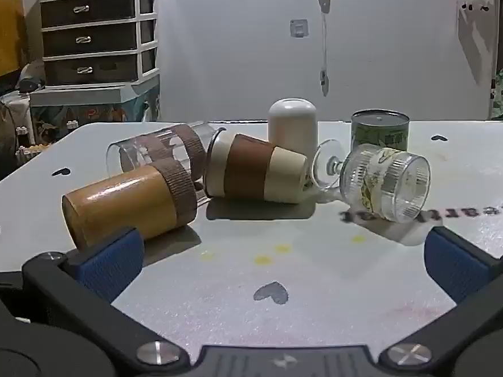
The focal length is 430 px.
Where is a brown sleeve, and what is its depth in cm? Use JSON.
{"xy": [192, 147], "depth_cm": 49.8}
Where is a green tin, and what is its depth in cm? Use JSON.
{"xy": [379, 128], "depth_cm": 49.3}
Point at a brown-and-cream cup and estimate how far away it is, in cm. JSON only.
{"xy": [257, 177], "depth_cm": 45.6}
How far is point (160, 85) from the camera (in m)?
1.39
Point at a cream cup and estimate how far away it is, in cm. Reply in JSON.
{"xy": [294, 123], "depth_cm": 50.4}
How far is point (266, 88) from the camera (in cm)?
138.0
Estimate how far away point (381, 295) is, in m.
0.32
